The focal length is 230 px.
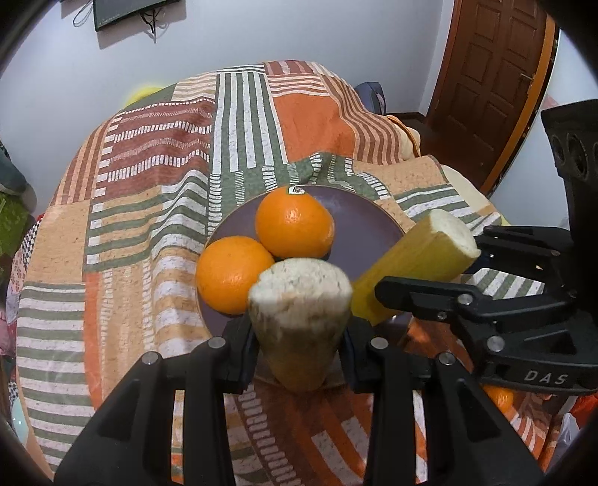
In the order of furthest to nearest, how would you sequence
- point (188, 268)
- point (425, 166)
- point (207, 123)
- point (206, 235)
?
point (207, 123)
point (425, 166)
point (206, 235)
point (188, 268)

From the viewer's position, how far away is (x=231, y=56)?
80.7 cm

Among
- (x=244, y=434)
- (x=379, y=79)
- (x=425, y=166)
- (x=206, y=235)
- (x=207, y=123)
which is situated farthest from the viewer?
(x=379, y=79)

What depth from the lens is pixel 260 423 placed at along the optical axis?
12.4cm

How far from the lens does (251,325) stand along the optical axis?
0.308 feet

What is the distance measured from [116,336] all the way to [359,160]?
398 mm

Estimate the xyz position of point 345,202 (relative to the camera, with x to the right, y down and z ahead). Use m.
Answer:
(0.048, -0.040, 0.234)

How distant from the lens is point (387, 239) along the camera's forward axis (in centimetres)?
20.8

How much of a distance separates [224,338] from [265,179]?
23.4 cm

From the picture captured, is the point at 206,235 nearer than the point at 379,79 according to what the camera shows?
Yes

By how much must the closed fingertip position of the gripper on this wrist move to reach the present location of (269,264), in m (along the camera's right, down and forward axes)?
(-0.023, -0.017, 0.042)

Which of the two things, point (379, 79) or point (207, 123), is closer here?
point (207, 123)

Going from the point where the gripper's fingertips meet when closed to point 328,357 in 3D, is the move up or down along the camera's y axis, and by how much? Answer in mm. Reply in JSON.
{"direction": "down", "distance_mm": 18}

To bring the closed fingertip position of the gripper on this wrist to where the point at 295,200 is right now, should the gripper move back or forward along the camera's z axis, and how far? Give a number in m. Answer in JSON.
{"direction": "forward", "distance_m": 0.040}

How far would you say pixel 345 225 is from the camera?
22.5 centimetres

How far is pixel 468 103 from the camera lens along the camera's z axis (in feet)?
3.984

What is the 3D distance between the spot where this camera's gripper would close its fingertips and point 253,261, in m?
0.052

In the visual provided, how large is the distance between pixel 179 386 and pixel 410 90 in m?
2.162

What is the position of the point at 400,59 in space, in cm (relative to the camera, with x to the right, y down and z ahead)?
(74.5, -134.0, 117.5)

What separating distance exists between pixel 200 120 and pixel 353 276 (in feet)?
1.078

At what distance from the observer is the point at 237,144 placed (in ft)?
0.997

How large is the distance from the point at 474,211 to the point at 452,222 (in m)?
0.241

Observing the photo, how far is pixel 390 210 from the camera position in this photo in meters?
0.247

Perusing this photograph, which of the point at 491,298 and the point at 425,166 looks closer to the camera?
the point at 491,298

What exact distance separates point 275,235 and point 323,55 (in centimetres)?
135.3

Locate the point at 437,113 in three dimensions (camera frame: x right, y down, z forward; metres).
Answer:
(1.229, -1.142, 1.542)

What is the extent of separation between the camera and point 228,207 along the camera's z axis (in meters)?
0.258
